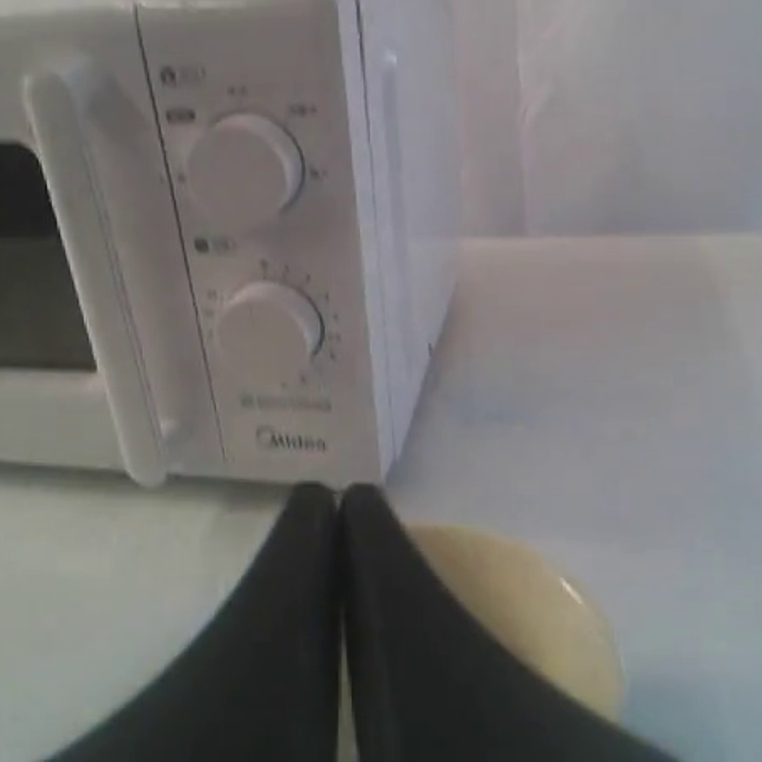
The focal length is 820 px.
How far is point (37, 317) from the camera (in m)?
0.439
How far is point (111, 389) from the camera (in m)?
0.396
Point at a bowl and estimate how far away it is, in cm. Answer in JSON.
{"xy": [526, 630], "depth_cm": 31.3}
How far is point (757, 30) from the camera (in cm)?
69.0
